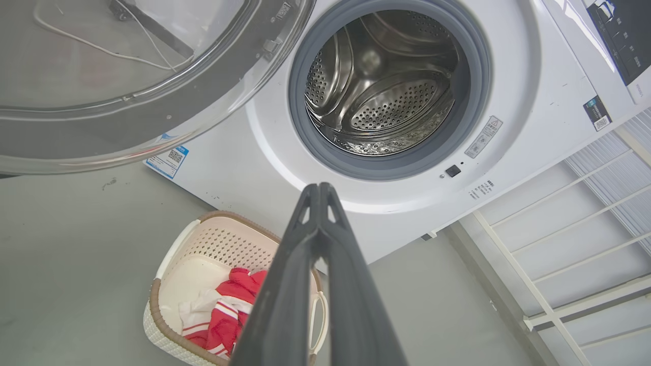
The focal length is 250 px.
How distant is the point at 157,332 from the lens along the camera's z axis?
0.328 meters

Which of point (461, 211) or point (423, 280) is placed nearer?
point (461, 211)

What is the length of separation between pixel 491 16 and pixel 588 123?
0.258 metres

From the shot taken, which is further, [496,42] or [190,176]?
[190,176]

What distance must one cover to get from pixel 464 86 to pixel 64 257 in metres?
0.745

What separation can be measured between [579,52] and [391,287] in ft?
2.809

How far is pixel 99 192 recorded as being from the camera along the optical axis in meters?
0.500

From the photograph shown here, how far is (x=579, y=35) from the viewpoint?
1.089 ft

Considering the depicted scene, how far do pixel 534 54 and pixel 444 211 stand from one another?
1.052 ft

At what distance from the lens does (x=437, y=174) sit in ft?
1.677

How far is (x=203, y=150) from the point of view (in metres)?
0.520

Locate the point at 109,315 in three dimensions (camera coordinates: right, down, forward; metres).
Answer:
(-0.359, 0.234, 0.399)

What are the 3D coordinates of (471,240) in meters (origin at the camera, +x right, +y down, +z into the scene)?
(1.148, 0.498, 1.912)

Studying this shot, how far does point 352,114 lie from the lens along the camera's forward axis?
0.834 m

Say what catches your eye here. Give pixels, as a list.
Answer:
- white rack (584, 243)

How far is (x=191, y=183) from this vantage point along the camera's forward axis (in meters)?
0.583

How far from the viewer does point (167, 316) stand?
0.439m

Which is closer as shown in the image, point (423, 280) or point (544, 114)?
point (544, 114)
